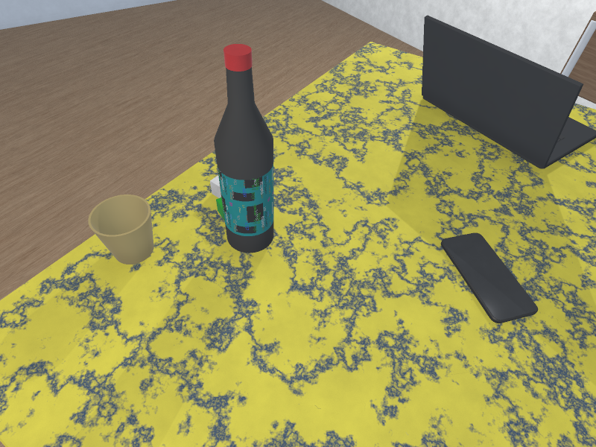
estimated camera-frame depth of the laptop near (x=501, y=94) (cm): 76
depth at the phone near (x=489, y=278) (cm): 59
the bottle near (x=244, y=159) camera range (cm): 48
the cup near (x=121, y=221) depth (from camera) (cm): 60
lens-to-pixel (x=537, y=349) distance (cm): 52
